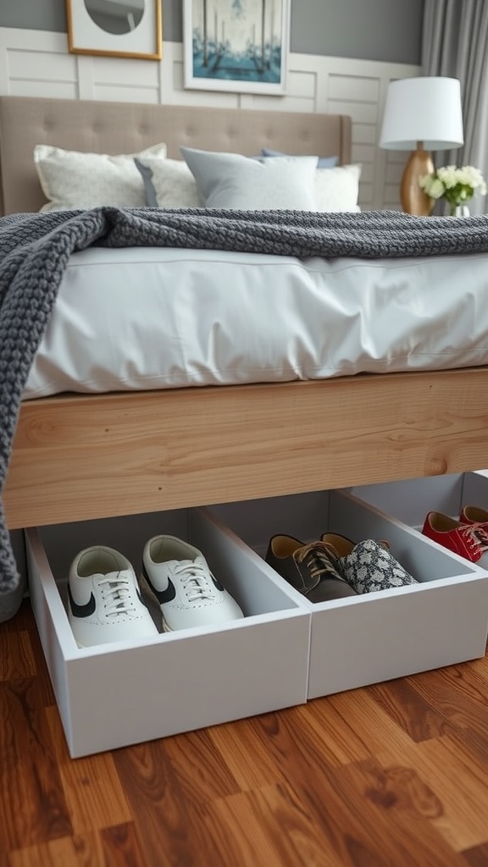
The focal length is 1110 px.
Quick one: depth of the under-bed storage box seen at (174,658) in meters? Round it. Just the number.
2.0
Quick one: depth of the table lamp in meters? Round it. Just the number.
4.3
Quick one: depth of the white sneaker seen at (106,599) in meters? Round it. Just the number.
2.2
